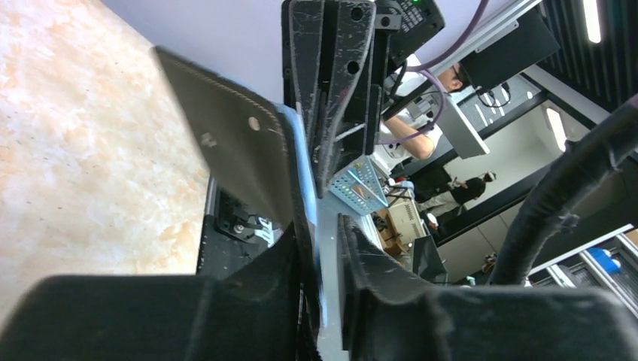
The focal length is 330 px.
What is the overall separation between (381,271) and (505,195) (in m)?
4.81

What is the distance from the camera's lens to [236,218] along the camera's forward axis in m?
0.48

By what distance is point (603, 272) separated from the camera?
307.1cm

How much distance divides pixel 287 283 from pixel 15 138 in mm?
357

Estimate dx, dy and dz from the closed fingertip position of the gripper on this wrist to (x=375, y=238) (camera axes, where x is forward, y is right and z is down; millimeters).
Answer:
(825, 152, 155)

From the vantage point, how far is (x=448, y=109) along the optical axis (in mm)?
1005

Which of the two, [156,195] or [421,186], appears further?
[421,186]

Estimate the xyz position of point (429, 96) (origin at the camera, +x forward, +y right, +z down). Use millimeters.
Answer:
(1020, 332, -264)

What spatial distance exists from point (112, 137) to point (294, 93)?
0.997 feet

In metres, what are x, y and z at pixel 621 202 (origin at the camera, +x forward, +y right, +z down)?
(3.392, 3.132, 0.234)

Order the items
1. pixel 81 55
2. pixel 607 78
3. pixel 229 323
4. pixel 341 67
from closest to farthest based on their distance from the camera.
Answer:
pixel 229 323 → pixel 341 67 → pixel 81 55 → pixel 607 78

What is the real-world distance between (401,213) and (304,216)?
10.668 ft

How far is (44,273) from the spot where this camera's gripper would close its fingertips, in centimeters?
25.7

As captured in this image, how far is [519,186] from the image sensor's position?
422.1 centimetres

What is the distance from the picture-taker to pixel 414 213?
328.5 cm

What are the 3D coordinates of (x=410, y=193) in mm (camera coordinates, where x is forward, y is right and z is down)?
(3338, 883, 135)

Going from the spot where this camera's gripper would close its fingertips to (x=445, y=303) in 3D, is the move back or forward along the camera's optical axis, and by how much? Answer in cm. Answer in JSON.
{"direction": "back", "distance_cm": 11.2}

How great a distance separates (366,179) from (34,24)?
32.58 inches

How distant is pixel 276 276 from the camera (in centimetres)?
8.3

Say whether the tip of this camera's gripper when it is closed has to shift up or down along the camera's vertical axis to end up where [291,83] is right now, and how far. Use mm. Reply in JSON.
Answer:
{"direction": "up", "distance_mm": 83}

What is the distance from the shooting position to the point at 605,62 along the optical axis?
341.5 cm

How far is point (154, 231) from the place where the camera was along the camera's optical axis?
366 mm

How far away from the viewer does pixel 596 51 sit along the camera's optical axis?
3414 millimetres

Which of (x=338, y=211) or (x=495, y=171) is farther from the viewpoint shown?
(x=495, y=171)

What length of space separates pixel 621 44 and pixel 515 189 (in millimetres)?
1860

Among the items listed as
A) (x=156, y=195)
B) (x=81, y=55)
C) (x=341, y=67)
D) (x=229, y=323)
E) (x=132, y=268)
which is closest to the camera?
(x=229, y=323)
